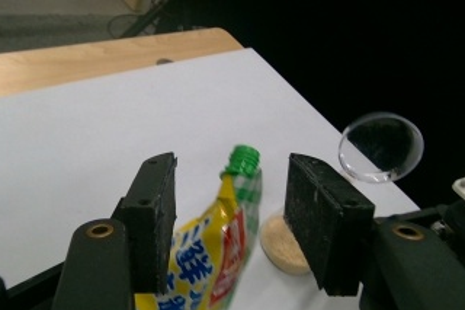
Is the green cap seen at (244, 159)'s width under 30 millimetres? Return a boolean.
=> true
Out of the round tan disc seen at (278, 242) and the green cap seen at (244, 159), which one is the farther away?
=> the round tan disc
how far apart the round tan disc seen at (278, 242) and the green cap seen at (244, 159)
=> approx. 229 millimetres
